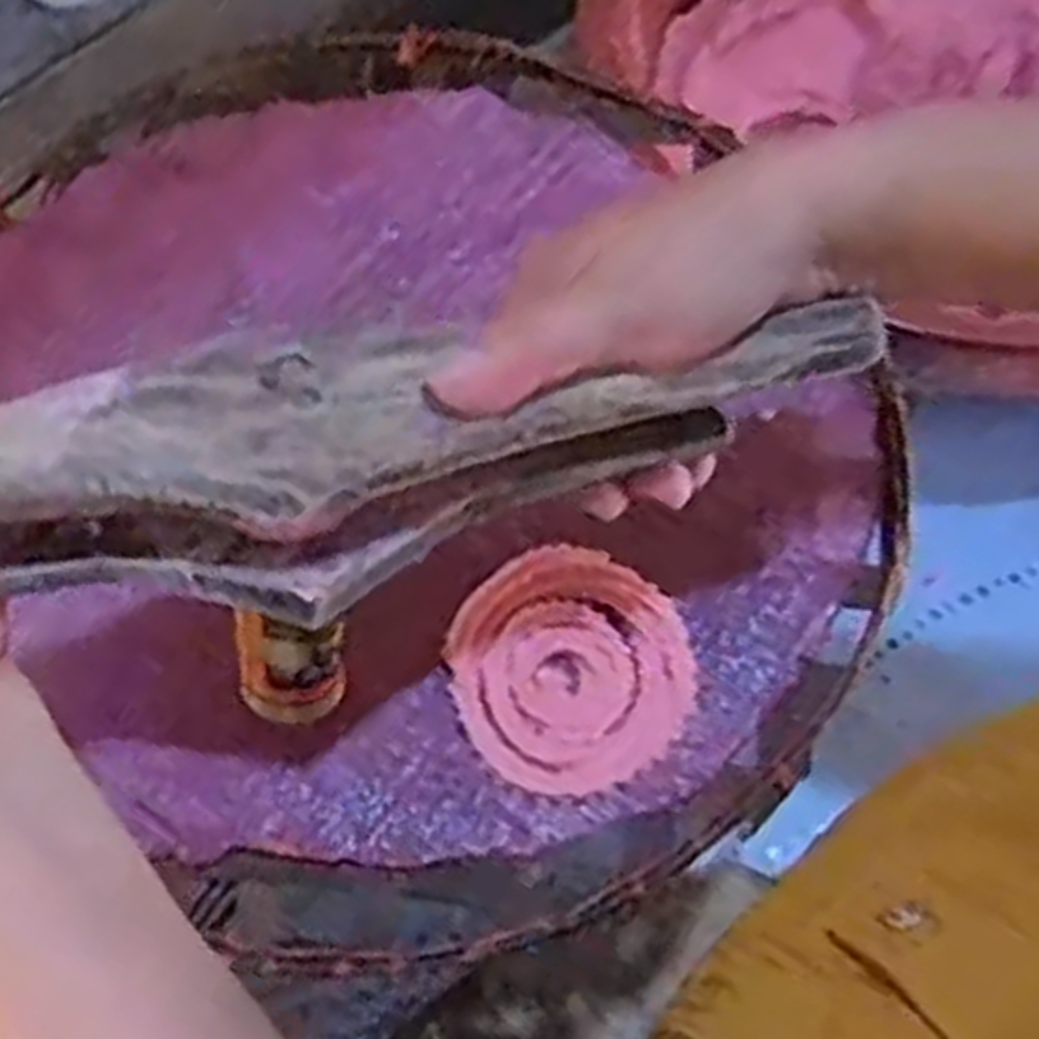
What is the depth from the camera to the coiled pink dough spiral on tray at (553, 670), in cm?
46.2
